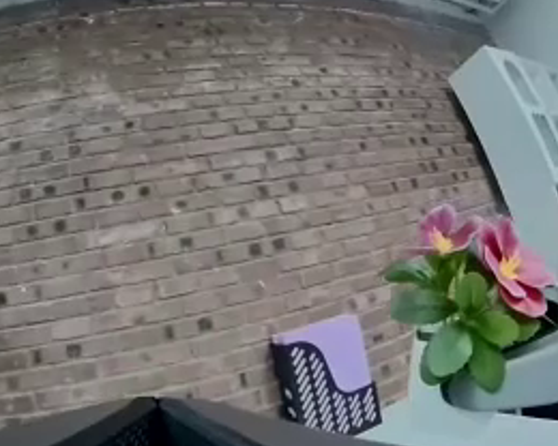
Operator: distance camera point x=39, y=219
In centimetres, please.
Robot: 74.0 centimetres
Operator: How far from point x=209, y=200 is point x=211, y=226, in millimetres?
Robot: 83 millimetres
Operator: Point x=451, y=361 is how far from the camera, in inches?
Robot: 5.7 inches
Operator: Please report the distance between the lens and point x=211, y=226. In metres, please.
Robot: 0.949 metres
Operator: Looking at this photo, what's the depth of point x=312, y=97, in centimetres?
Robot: 128.8 centimetres
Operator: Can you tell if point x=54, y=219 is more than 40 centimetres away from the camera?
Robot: yes
